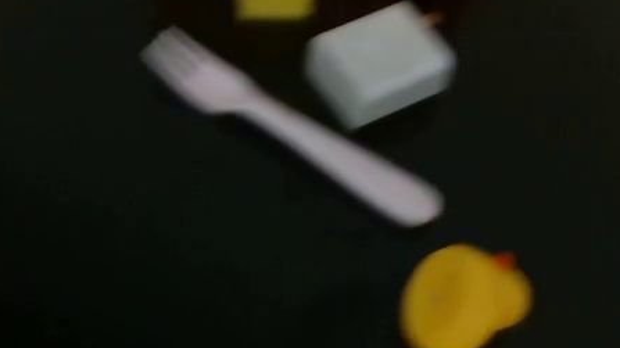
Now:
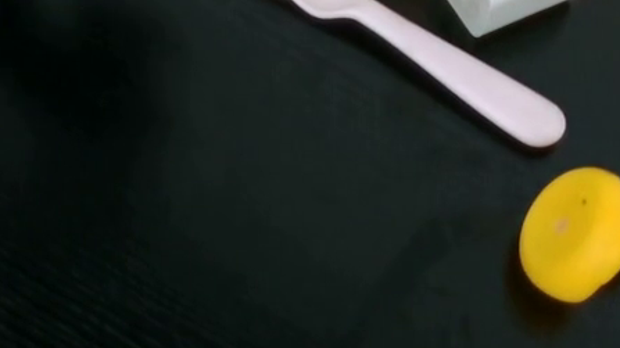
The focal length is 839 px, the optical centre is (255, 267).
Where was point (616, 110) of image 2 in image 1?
[481, 191]
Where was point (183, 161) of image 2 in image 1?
[89, 249]
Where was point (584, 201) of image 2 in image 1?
[457, 275]
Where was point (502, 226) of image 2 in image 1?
[388, 299]
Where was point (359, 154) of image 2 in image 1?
[256, 237]
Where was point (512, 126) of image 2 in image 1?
[393, 210]
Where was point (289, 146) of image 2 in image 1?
[189, 231]
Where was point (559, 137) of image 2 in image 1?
[437, 216]
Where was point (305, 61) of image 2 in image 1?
[202, 153]
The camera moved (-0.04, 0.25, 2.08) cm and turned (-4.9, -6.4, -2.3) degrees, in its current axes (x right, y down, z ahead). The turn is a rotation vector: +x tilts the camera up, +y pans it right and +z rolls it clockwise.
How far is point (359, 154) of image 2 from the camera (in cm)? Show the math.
Same point in image 1: (256, 237)
Lens distortion: small
Without the rotation = (256, 237) rotated by (4.9, 6.4, 2.3) degrees = (353, 166)
Disparity in y = 166 - 154 = 12 px
Pixels from centre = 166 - 267 = -101 px
Depth = (focal length × move down - pixels from centre × move ahead) / disparity = (839 × 0.25 - (-101) × 2.08) / 12 = (209.75 - (-210.08)) / 12 = 419.83 / 12 = 35.0 cm
